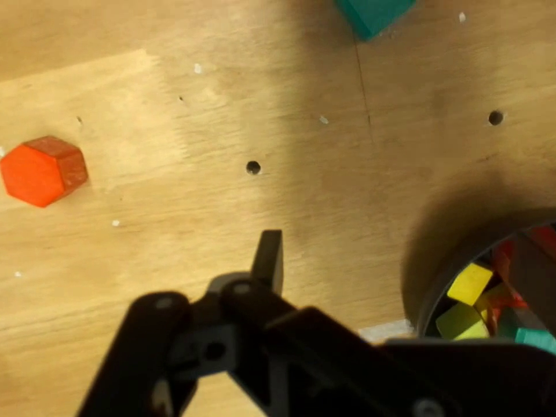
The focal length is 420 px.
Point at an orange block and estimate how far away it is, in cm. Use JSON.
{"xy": [43, 165], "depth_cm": 24.7}
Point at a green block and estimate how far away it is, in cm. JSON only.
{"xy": [368, 21], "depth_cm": 22.8}
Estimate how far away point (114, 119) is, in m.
0.268
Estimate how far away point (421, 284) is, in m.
0.309
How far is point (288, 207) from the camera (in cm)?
28.9
